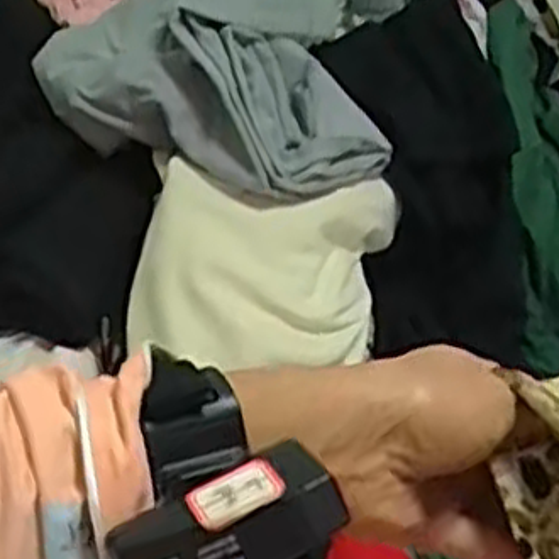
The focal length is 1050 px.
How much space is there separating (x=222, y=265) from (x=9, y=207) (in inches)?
7.45

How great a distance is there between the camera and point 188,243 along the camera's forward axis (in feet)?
2.886

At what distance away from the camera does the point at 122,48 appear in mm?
901

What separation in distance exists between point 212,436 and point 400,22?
0.745m

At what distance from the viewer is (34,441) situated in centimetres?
33.9

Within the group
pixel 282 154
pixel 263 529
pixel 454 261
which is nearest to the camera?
pixel 263 529

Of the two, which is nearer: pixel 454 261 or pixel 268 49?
pixel 268 49

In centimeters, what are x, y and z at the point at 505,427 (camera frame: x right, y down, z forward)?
(8.1, 5.3, 39.8)

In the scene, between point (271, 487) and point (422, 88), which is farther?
point (422, 88)

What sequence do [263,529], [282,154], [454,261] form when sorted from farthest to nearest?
[454,261] > [282,154] > [263,529]

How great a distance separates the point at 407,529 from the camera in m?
0.394

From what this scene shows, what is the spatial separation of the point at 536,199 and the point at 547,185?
0.067 feet

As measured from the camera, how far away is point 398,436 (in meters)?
0.382

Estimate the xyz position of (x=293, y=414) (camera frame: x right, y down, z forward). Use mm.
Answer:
(5, 47, 374)

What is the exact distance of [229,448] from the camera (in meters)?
0.365

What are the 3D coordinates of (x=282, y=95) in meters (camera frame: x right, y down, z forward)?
(0.002, -0.156, 0.889)

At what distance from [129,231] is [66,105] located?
0.122 m

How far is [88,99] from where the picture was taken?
0.895 metres

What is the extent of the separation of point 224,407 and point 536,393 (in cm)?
11.4

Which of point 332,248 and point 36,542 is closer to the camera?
point 36,542

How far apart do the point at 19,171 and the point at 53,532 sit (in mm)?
602

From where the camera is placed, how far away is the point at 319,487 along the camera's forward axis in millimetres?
328

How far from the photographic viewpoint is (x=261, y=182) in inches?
34.72
